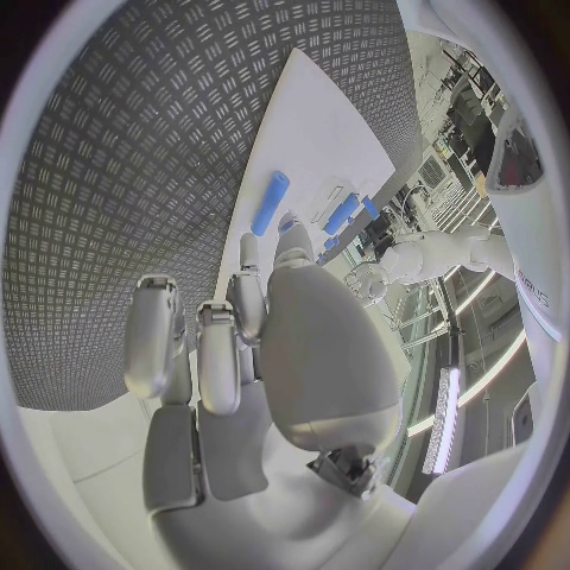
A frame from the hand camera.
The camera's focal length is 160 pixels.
<question>Does the gap between the lens and the surface at [397, 156] exceed 50 centimetres? True or false?</question>
<answer>False.</answer>
<question>hey which is further back, the surface at [361, 287] or the surface at [207, 115]</question>
<answer>The surface at [361, 287].</answer>
<question>which is nearer, the surface at [188, 196] or the surface at [197, 260]</question>
<answer>The surface at [188, 196].</answer>
